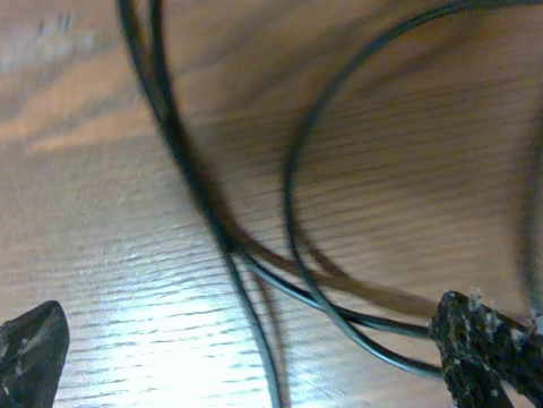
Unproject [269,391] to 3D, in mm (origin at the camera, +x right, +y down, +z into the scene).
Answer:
(-1, 83, 162)

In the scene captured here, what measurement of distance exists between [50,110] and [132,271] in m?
0.08

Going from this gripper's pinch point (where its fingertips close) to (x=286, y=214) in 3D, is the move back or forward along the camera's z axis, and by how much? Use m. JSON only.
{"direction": "forward", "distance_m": 0.065}

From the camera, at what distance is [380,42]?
154 mm

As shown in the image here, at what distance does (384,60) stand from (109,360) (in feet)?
0.59

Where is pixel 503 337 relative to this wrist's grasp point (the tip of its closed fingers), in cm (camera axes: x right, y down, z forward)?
(5.4, -0.8, -1.8)

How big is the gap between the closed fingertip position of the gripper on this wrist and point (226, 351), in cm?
7.6

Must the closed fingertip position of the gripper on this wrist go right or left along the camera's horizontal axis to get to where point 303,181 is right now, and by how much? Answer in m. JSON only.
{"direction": "right", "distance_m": 0.022}

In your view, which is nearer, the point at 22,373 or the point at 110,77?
the point at 22,373

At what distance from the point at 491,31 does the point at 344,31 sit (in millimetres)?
58

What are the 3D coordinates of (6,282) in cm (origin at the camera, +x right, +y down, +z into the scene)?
(-12.5, 3.7, 16.3)

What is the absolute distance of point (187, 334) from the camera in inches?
6.41

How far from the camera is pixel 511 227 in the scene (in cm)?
15.8

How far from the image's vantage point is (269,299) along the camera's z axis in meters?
0.16

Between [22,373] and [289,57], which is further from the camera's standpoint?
[289,57]

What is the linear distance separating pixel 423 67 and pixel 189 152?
10.3 cm

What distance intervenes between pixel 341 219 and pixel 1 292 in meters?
0.16

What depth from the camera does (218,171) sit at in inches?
6.23

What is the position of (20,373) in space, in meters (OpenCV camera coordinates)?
(-0.053, 0.036, 0.072)

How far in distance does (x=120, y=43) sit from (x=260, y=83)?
6.5cm

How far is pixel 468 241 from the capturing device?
159mm

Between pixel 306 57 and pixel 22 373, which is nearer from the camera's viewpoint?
pixel 22 373

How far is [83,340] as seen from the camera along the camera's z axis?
0.16 meters

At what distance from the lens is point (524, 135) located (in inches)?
6.15

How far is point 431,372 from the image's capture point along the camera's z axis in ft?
0.53
